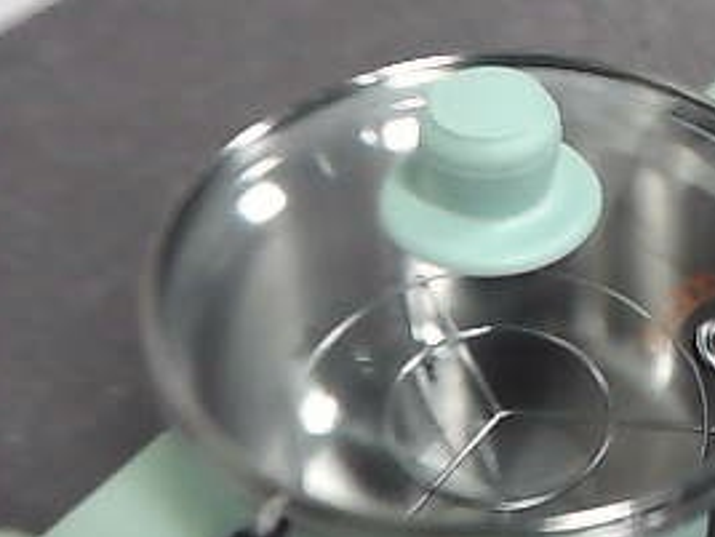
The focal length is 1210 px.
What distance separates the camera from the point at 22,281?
1.664ft

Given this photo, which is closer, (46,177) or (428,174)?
(428,174)

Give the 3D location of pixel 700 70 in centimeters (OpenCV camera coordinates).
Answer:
(16.3, -9.4, 56.3)

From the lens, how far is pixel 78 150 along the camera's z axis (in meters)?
0.567

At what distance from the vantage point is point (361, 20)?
0.622 m

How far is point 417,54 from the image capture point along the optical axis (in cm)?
59.5

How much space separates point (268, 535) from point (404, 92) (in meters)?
0.233

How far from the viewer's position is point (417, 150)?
0.262 metres

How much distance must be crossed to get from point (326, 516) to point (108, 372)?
0.243 m

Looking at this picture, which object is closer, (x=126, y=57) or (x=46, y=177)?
(x=46, y=177)

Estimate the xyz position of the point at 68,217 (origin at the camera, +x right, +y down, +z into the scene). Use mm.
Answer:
(-122, -22, 534)

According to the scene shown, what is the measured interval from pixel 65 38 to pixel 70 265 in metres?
0.174

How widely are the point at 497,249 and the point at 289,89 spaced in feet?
1.135

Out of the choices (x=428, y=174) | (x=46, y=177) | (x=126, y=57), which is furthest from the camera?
(x=126, y=57)

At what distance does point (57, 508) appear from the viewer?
422 mm

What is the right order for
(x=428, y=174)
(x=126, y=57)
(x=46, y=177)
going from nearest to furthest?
(x=428, y=174)
(x=46, y=177)
(x=126, y=57)

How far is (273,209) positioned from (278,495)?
96 millimetres

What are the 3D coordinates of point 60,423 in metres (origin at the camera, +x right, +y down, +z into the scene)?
(-0.105, 0.055, 0.450)

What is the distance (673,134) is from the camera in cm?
31.7

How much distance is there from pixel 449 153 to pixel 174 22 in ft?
1.362

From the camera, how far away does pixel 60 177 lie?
0.555 meters

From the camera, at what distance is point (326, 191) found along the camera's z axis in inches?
12.73
